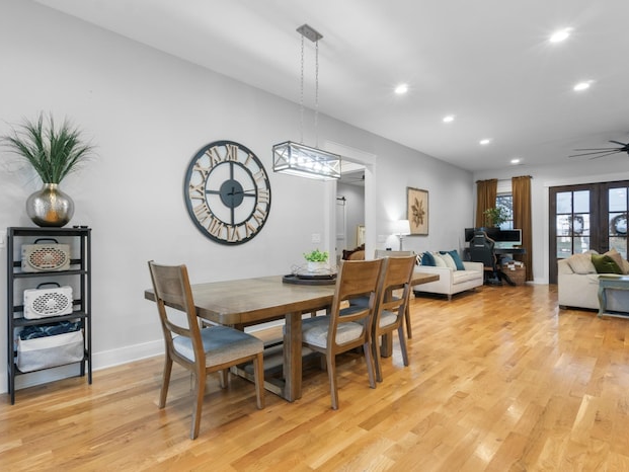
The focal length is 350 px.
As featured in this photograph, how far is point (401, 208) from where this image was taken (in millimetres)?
6235

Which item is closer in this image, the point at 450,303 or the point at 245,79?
the point at 245,79

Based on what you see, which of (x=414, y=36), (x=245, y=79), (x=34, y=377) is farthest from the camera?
(x=245, y=79)

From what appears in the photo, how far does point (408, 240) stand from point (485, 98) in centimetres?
289

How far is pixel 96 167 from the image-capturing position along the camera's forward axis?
2.71m

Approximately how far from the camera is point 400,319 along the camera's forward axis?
2.69 meters

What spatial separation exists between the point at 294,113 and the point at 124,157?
208 centimetres

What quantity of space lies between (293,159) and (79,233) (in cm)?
161

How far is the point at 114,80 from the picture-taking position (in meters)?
2.82

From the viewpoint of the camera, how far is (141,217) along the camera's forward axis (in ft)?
9.67

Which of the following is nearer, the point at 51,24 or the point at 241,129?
the point at 51,24

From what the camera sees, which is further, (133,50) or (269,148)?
(269,148)

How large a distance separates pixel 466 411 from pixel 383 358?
38.1 inches

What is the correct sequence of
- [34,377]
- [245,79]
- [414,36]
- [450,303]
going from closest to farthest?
[34,377]
[414,36]
[245,79]
[450,303]

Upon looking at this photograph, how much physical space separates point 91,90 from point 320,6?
1.85 metres

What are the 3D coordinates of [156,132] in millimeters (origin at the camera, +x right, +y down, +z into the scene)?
(-1377, -905, 3042)

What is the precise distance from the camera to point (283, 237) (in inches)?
161

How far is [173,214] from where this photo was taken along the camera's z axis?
3.15 m

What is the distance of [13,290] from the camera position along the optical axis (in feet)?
7.37

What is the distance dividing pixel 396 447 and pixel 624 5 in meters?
3.30

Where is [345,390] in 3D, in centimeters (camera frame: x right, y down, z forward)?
(21, 103, 235)

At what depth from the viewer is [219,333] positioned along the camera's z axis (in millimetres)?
2168

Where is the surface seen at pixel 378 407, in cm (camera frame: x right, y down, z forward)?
(38, 103, 211)
